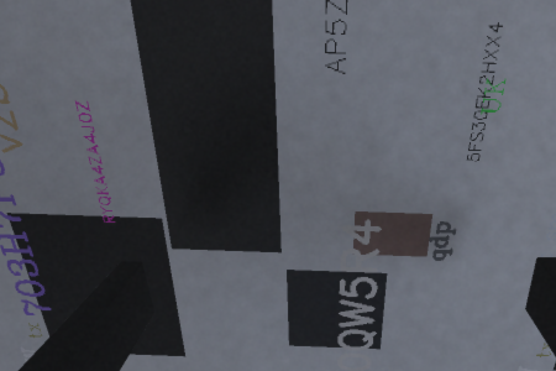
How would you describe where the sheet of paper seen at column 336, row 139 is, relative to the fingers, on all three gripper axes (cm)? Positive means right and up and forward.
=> -0.1, 3.6, 2.5
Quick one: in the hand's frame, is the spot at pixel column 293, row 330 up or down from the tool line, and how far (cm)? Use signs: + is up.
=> -4.0
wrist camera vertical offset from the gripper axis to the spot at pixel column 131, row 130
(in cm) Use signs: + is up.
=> 3.8
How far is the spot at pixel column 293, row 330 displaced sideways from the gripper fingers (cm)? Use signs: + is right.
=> -1.7
